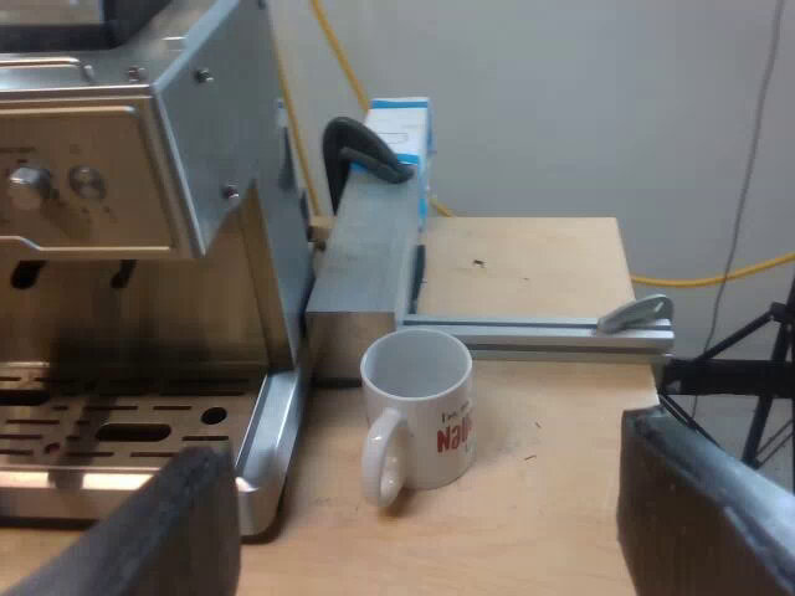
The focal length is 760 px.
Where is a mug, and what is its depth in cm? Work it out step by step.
Pixel: (415, 369)
Opposite edges: (417, 328), (418, 488)
Apparent size = √((418 − 417)² + (488 − 328)²) = 160 px
Real size ≈ 12.1 cm
Distance from the camera = focal length × real size / apparent size = 760 × 12.1 / 160 = 57.5 cm
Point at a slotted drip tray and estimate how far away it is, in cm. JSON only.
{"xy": [101, 416], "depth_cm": 57.8}
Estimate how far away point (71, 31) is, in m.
0.421
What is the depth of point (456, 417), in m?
0.543
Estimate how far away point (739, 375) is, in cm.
160.7
